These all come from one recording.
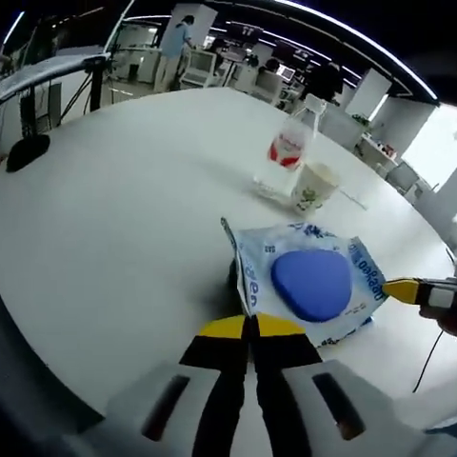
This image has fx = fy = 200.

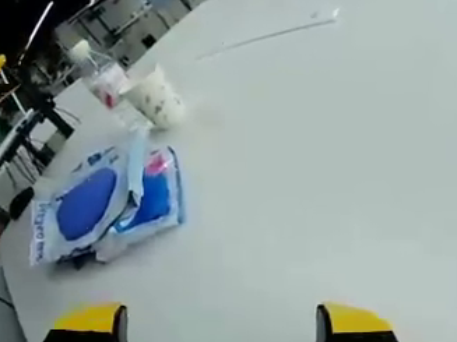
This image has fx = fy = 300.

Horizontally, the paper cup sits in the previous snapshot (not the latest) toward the right.
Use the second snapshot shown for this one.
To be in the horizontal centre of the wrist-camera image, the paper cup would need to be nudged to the right.
